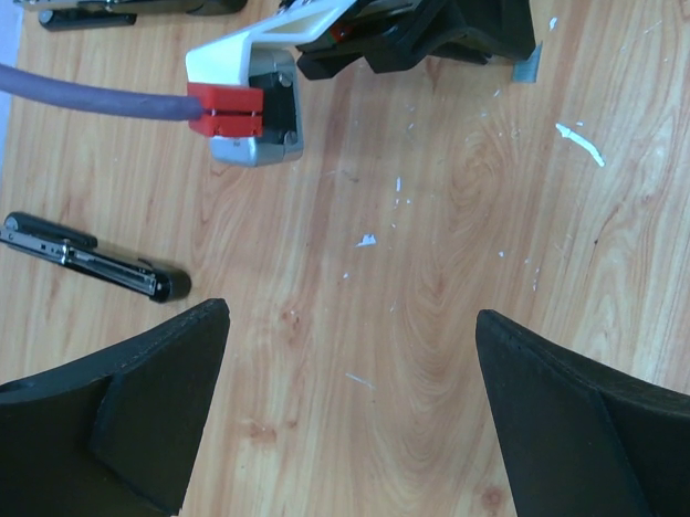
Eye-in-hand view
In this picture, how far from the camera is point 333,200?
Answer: Roughly 303mm
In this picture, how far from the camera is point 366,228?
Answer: Roughly 291mm
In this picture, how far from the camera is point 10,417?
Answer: Roughly 58mm
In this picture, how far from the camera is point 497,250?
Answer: Roughly 251mm
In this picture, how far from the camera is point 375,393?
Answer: Roughly 284mm
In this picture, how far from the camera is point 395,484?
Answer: Roughly 276mm
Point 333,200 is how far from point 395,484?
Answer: Roughly 193mm
